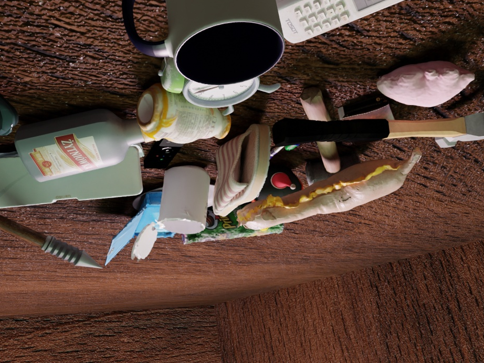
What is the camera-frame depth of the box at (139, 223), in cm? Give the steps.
Edge pixels: (104, 263), (175, 233)
Actual span across the line of sight ~ 14.7 cm
Apparent span = sqrt((175 - 104)**2 + (263 - 233)**2) = 77 px
Focal length ~ 480 px
Distance from the camera = focal length * actual span / apparent span = 480 * 14.7 / 77 = 91.6 cm
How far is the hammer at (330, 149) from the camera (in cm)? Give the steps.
Edge pixels: (304, 89), (343, 169)
Actual span across the line of sight ~ 13.7 cm
Apparent span = sqrt((343 - 304)**2 + (169 - 89)**2) = 89 px
Distance from the camera = focal length * actual span / apparent span = 480 * 13.7 / 89 = 73.9 cm
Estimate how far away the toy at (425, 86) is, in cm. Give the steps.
Edge pixels: (378, 90), (475, 75)
Actual span across the line of sight ~ 11.7 cm
Apparent span = sqrt((475 - 378)**2 + (90 - 75)**2) = 98 px
Distance from the camera = focal length * actual span / apparent span = 480 * 11.7 / 98 = 57.3 cm
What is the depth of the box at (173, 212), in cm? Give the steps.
Edge pixels: (185, 166), (143, 259)
Actual span across the line of sight ~ 16.4 cm
Apparent span = sqrt((185 - 143)**2 + (259 - 166)**2) = 102 px
Distance from the camera = focal length * actual span / apparent span = 480 * 16.4 / 102 = 77.2 cm
